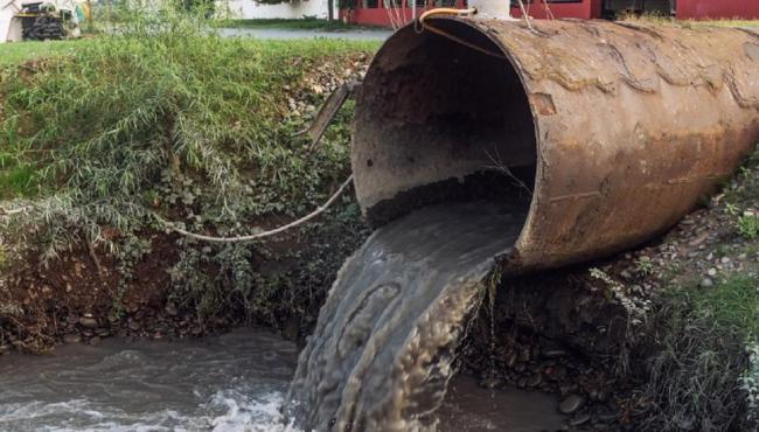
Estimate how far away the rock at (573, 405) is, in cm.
501.6
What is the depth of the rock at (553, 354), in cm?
533.2
